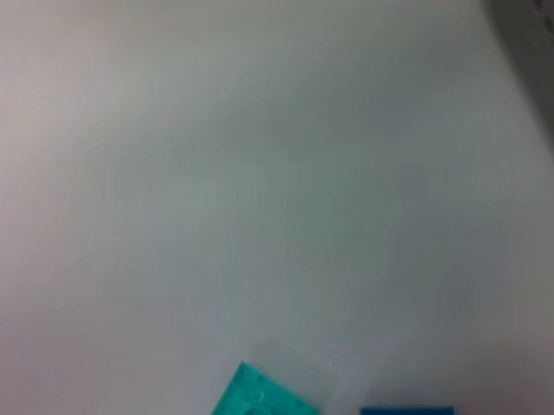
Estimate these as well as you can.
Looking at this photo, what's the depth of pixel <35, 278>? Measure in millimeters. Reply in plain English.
From the lens, pixel <35, 278> is about 210mm away.
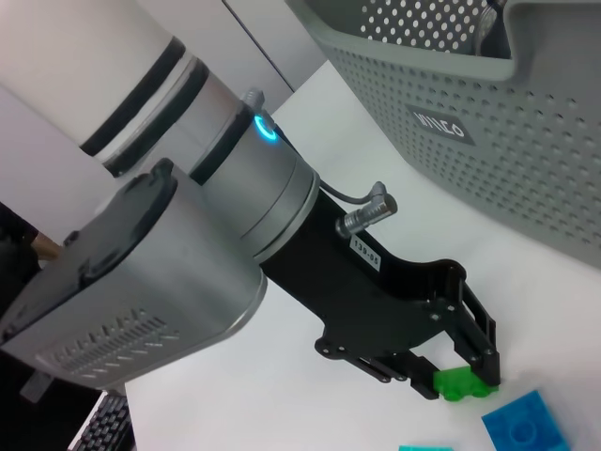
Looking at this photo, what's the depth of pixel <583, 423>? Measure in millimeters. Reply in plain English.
From the lens, pixel <583, 423> is about 271mm away.
